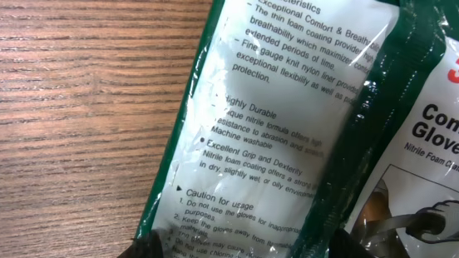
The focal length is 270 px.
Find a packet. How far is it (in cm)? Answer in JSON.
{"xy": [288, 50], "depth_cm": 7.7}
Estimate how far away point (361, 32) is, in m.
0.080
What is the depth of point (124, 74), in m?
0.086
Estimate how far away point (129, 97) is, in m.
0.089
